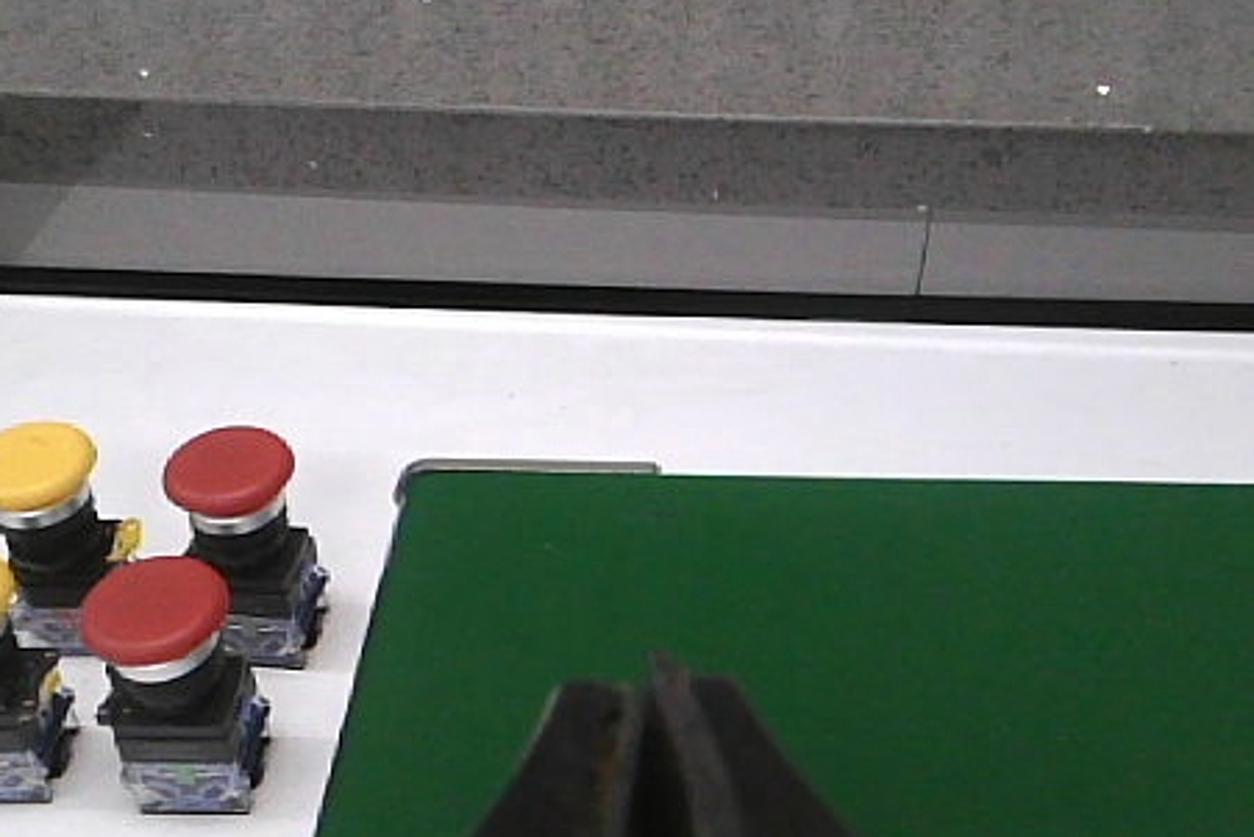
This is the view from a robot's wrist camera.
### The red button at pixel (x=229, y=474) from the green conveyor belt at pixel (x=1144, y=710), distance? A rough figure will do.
Between the red button at pixel (x=229, y=474) and the green conveyor belt at pixel (x=1144, y=710), the distance is 10 inches.

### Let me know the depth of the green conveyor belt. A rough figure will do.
The estimated depth of the green conveyor belt from the camera is 14 inches.

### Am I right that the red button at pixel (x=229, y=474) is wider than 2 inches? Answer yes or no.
no

